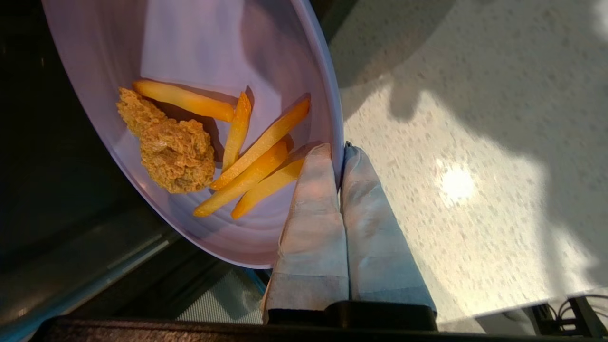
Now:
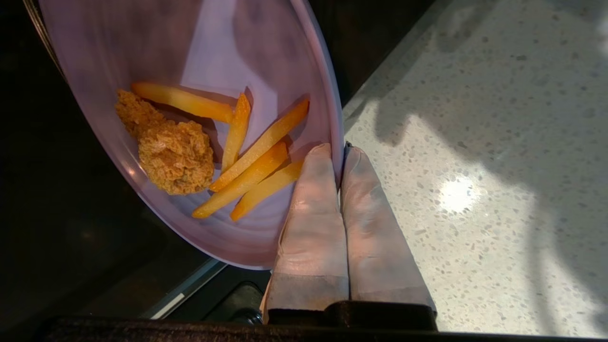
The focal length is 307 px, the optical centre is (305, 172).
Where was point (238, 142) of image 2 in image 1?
moved
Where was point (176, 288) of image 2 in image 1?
hidden
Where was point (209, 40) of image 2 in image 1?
out of view
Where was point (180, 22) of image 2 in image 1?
out of view
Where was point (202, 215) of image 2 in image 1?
moved
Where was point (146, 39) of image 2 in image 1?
out of view
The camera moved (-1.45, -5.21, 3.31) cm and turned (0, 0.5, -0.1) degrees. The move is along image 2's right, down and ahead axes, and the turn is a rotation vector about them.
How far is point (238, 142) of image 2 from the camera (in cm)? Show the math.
In image 1: it moved, so can't triangulate
Depth ~ 17.3 cm
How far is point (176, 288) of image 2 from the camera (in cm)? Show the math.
In image 1: hidden, so can't triangulate
Depth ~ 27.8 cm
